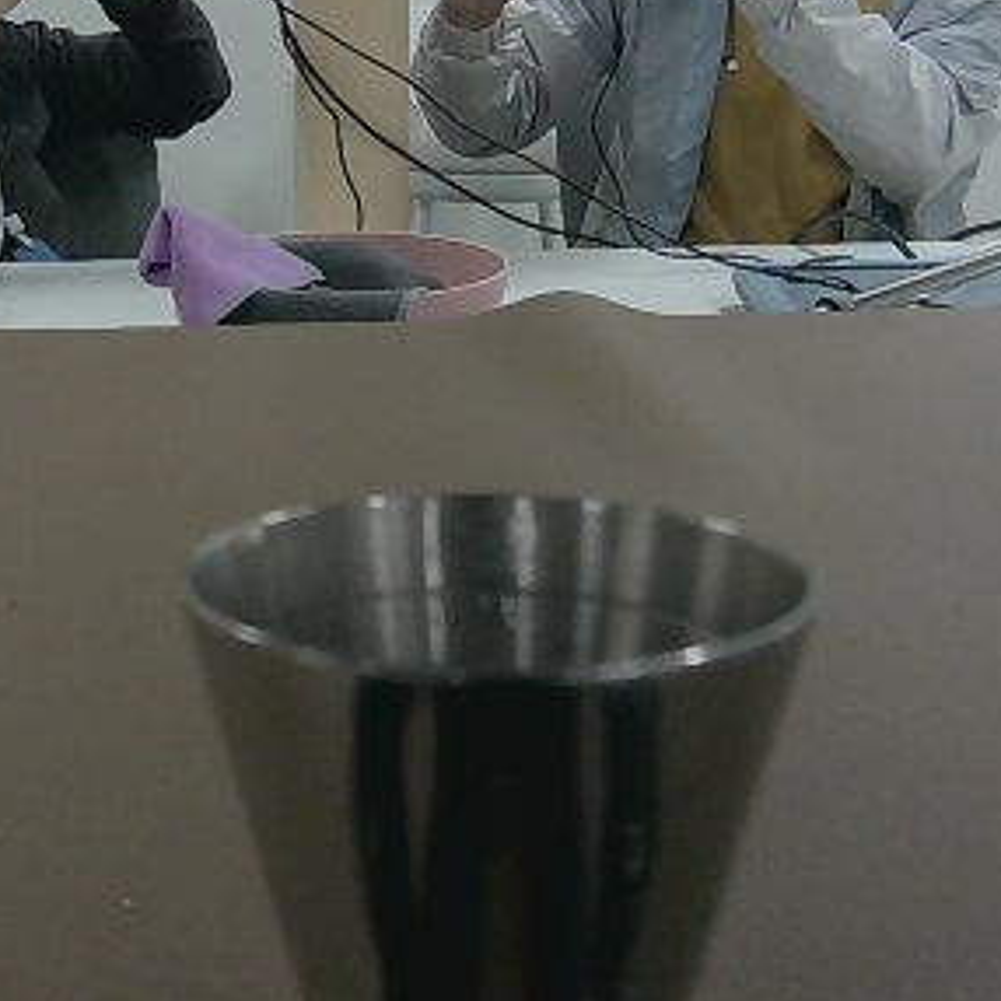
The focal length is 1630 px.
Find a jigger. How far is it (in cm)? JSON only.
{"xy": [495, 792], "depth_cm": 14.6}
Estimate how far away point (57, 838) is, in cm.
33.1
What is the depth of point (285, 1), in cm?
131.6
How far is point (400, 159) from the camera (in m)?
1.336
